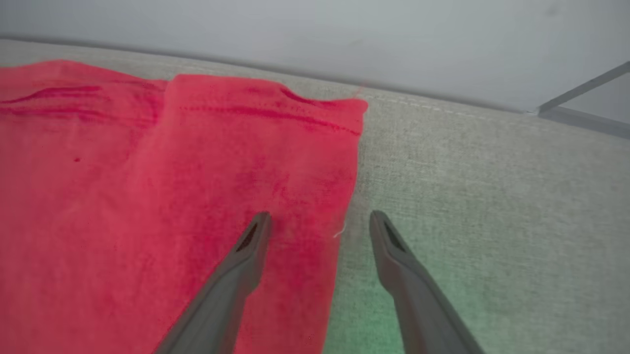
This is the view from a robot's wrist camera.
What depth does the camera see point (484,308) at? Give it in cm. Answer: 12.9 centimetres
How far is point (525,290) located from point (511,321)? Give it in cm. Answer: 1.9 centimetres
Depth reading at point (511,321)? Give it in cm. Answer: 12.9 centimetres
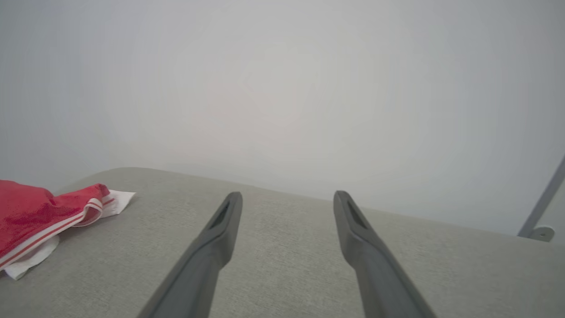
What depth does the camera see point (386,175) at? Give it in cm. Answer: 51.4 centimetres
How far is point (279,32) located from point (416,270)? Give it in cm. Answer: 46.9 centimetres
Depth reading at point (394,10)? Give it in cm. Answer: 38.5 centimetres
